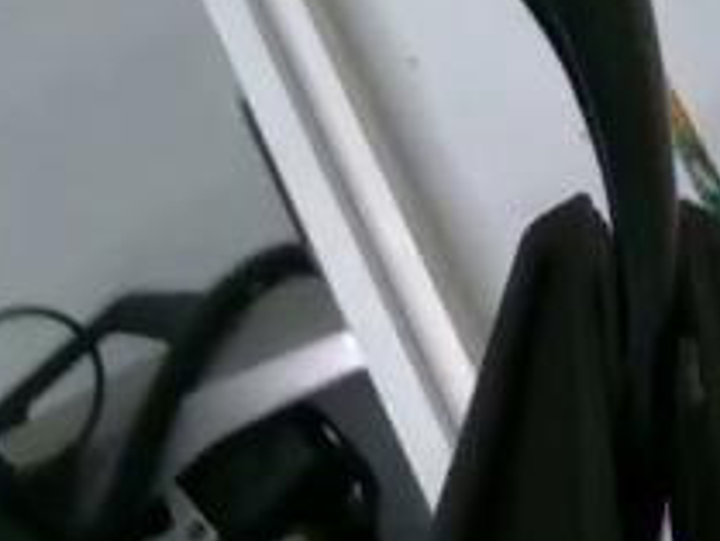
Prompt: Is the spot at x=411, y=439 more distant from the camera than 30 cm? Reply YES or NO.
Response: YES

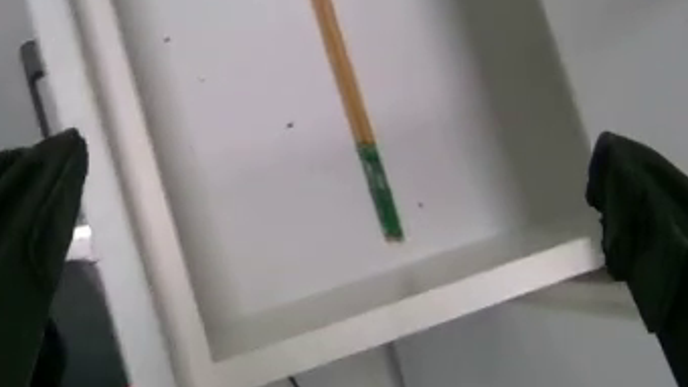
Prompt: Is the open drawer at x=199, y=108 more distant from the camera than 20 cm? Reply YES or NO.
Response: YES

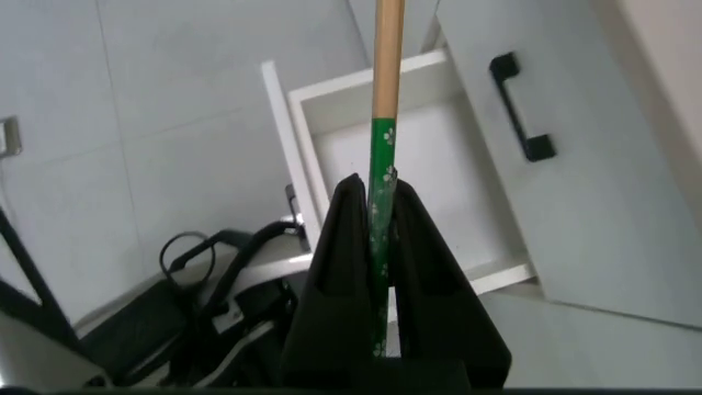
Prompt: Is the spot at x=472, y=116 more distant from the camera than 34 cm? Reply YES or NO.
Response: YES

